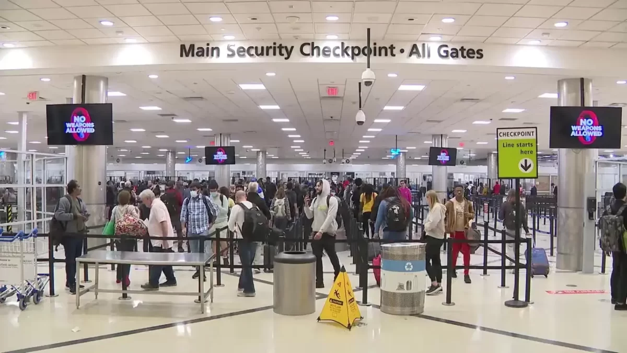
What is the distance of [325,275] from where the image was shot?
8609 millimetres

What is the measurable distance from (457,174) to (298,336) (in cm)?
3631

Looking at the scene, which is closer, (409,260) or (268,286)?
(409,260)

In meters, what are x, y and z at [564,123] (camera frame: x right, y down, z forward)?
(5.07, -1.07, 9.62)

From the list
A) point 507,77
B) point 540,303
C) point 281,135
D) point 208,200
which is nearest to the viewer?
point 540,303

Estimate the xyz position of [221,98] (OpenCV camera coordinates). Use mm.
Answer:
(-2632, -2222, 13594)

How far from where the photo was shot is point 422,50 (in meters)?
9.12

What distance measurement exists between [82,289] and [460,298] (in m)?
5.49

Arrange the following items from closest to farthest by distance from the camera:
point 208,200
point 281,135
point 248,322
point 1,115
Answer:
point 248,322
point 208,200
point 1,115
point 281,135

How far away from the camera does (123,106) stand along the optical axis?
1500 centimetres

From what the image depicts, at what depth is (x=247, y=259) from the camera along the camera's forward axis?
7.01m

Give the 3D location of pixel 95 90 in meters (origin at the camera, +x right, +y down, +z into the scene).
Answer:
(-4.70, -1.85, 10.26)

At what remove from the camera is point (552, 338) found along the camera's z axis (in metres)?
5.35

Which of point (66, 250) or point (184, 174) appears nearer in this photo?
point (66, 250)

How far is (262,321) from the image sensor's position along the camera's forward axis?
5.87 metres

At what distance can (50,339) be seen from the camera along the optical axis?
5.21 metres

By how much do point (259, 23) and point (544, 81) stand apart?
22.0ft

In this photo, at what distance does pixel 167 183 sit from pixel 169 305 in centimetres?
494

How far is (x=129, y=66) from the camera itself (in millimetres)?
9484

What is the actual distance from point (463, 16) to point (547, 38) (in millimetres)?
2261

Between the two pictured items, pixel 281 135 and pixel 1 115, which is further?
pixel 281 135

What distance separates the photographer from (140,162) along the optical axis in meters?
47.5

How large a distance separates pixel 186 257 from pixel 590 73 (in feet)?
28.2
